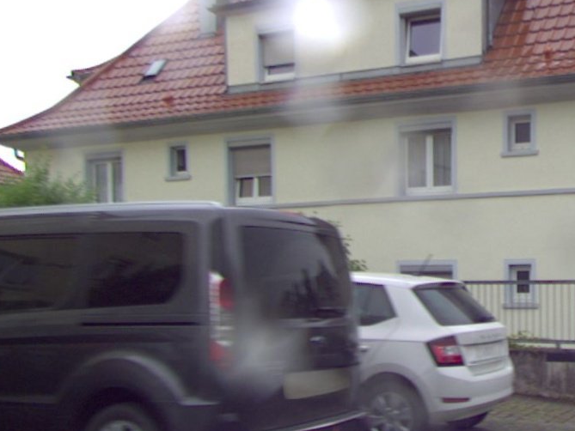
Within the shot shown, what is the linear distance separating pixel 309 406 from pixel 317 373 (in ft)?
0.73

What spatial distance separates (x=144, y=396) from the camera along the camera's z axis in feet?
17.4

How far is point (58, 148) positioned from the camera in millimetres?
22627

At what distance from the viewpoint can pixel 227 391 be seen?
501 centimetres

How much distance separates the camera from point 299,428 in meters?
5.30

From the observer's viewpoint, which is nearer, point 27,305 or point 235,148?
point 27,305

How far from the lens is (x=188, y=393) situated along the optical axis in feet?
16.4

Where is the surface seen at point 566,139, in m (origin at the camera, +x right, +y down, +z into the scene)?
(4.99, -1.38, 14.96)

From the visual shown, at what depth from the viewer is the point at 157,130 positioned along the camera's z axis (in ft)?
67.5

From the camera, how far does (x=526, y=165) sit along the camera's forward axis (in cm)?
1540

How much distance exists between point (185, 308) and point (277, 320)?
0.54 m

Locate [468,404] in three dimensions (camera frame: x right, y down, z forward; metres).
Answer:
(1.48, 1.50, 6.87)

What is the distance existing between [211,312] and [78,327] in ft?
3.19

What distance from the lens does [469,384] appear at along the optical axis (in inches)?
270

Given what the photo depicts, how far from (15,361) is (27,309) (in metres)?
0.32

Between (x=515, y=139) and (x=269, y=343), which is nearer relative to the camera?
(x=269, y=343)

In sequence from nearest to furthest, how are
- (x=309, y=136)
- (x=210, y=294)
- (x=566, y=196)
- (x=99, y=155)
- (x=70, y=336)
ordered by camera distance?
(x=210, y=294) → (x=70, y=336) → (x=566, y=196) → (x=309, y=136) → (x=99, y=155)

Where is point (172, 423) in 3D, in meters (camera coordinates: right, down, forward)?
(-0.64, 1.15, 5.06)

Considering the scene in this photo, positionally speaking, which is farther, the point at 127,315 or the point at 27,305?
the point at 27,305

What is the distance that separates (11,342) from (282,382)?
1720 millimetres

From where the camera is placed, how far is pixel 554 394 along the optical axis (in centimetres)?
1035

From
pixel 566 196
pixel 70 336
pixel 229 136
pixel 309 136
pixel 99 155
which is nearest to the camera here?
pixel 70 336

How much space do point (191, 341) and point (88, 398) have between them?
885 millimetres
